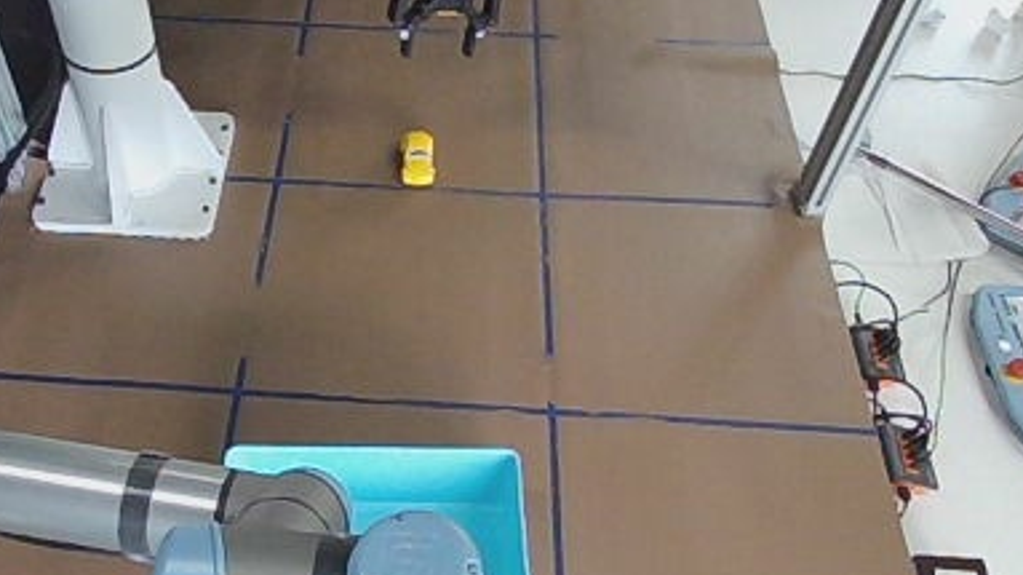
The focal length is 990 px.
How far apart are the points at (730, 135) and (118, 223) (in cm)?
95.2
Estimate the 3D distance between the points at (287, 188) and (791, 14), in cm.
113.3
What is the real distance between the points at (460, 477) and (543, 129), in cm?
69.8
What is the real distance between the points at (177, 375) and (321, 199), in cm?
37.6
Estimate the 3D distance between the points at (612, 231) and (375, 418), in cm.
47.9
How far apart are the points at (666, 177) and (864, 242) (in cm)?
35.0
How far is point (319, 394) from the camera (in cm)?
125.7
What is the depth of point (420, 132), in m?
1.502
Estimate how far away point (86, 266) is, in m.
1.385
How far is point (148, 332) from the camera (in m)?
1.308
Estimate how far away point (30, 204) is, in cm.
144.5
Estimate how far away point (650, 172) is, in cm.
149.8
